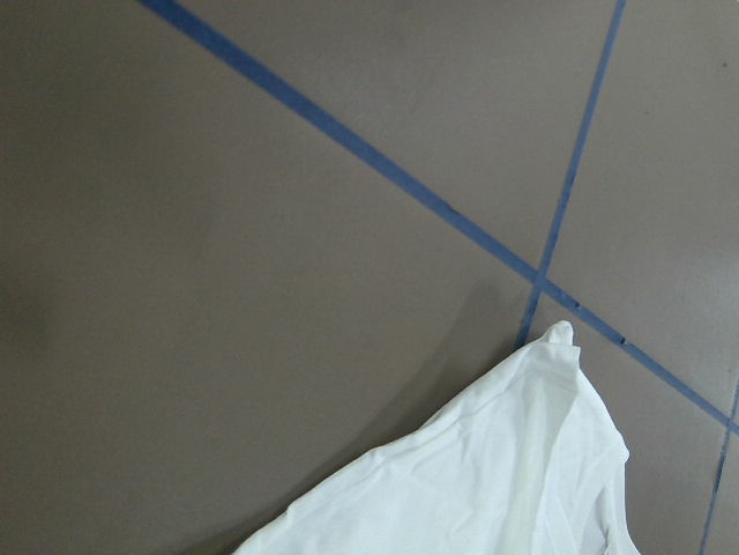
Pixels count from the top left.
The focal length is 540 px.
Taking depth into account, what's the distance between point x=77, y=226 and point x=232, y=98? Reply in plain English. -> Somewhere around 8.3 cm.
Taking depth into account, what's the distance between point x=412, y=162 and point x=105, y=461? Reply in plain English. -> Somewhere around 20.4 cm.
Taking depth into account, what's the distance between point x=243, y=271 and point x=326, y=74? Reply in plain English. -> Somewhere around 10.3 cm.
Say the depth of point x=105, y=461. Reply in plain English. -> Approximately 21.0 cm.
Report the depth value at point x=77, y=226. Reply in plain English. -> Roughly 20.0 cm from the viewpoint.
